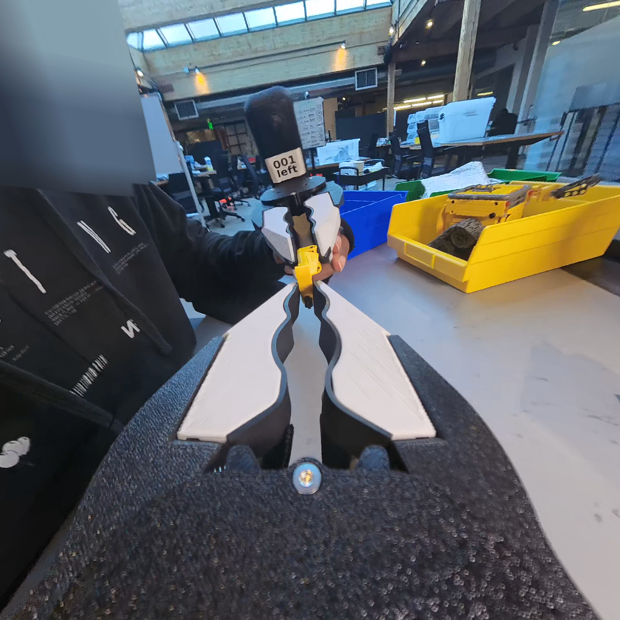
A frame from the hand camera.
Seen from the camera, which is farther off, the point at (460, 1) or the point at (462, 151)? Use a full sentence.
Of the point at (460, 1) and the point at (462, 151), the one sitting further away is the point at (460, 1).

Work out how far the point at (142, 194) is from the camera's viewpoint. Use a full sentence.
The point at (142, 194) lies at roughly 34.3 cm from the camera.

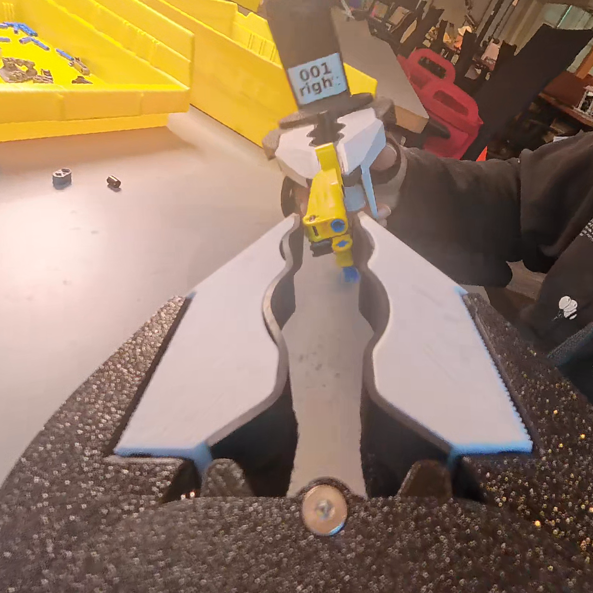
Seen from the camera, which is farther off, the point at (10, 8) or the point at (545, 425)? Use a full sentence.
Of the point at (10, 8) and the point at (545, 425), the one sitting further away is the point at (10, 8).

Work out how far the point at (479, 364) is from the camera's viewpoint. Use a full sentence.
The point at (479, 364) lies at roughly 7.6 cm from the camera.

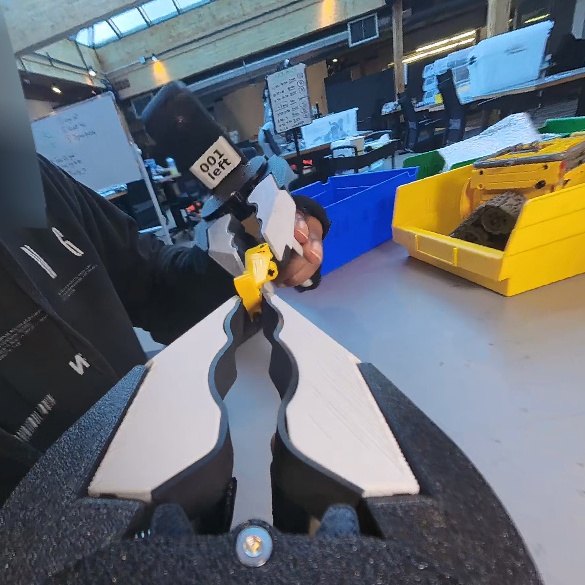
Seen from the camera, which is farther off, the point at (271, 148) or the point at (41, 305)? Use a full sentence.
Of the point at (271, 148) and the point at (41, 305), the one sitting further away is the point at (271, 148).

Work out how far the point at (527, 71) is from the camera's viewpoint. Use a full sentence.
The point at (527, 71) lies at roughly 359.5 cm from the camera.

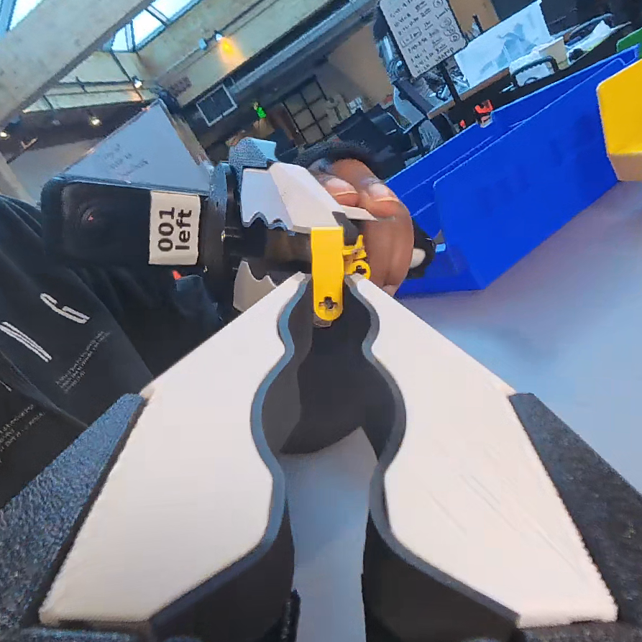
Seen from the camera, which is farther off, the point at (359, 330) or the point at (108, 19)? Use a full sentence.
Of the point at (359, 330) and the point at (108, 19), the one sitting further away is the point at (108, 19).

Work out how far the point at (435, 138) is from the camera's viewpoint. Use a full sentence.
The point at (435, 138) lies at roughly 342.3 cm from the camera.

